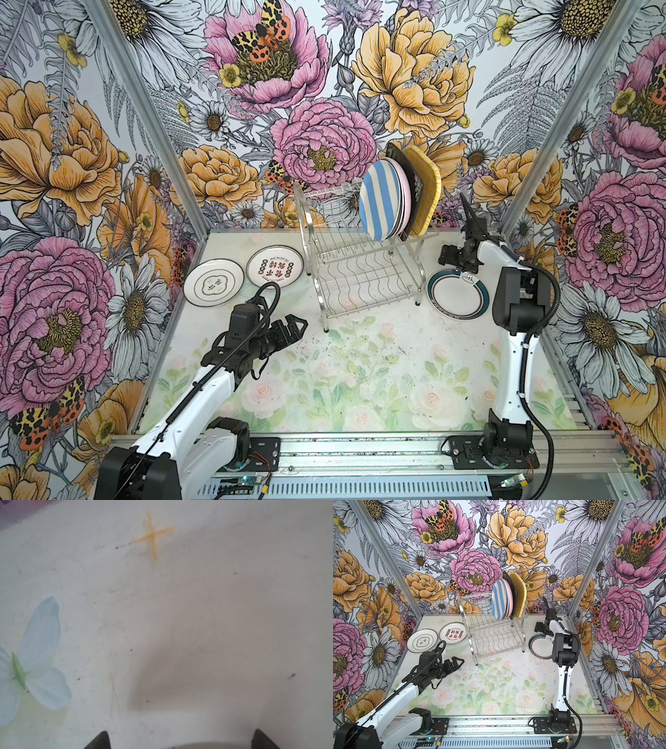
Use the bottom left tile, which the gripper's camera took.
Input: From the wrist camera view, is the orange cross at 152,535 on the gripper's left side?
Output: yes
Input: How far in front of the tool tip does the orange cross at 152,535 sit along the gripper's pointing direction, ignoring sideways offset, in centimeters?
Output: Approximately 7.0 cm.
